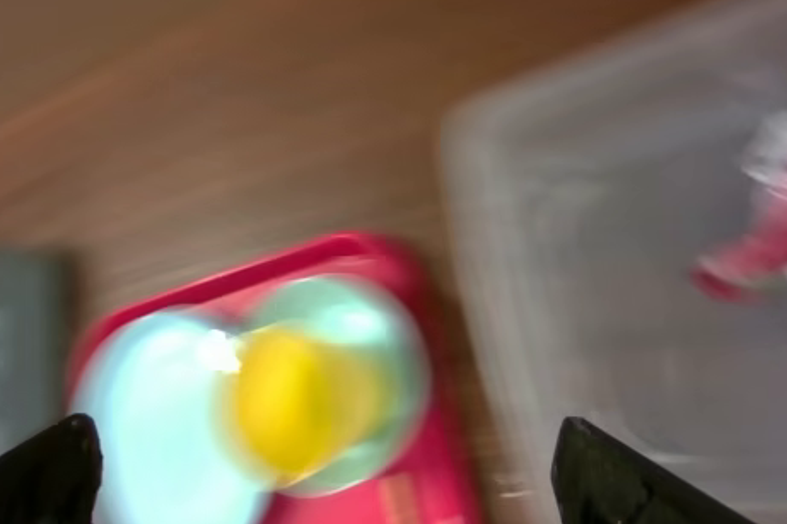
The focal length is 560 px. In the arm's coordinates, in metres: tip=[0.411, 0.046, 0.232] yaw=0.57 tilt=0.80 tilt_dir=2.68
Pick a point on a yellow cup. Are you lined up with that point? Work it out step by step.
Yellow cup: at (309, 384)
Going straight down, the gripper lands at: (531, 396)
Error right in the picture: about -0.087 m
Error up in the picture: about 0.006 m
Picture right, in the arm's axes = (cos(yaw), sin(yaw)) = (cos(0.57), sin(0.57)) = (0.842, 0.540)
Picture up, in the arm's axes = (-sin(yaw), cos(yaw)) = (-0.540, 0.842)
Move = error right * picture right + error up * picture up = -0.087 * (0.842, 0.540) + 0.006 * (-0.540, 0.842) = (-0.076, -0.042) m
Goal = tip + move = (0.411, 0.046) + (-0.076, -0.042) = (0.335, 0.004) m
Length of the move = sqrt((-0.076)^2 + (-0.042)^2) = 0.087 m
Lined up (within 0.02 m)? 0.087 >= 0.02, so no
